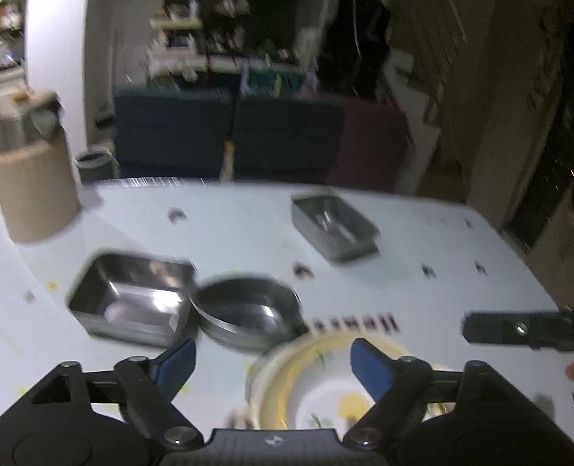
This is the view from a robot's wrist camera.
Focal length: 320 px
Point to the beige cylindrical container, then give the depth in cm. <32, 174>, 30.7 centimeters
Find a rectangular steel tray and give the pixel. <133, 296>
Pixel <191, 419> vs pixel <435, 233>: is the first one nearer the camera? Yes
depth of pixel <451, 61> Estimated at 177.5 centimeters.
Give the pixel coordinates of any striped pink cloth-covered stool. I don't see any striped pink cloth-covered stool in this image.
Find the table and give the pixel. <464, 258>
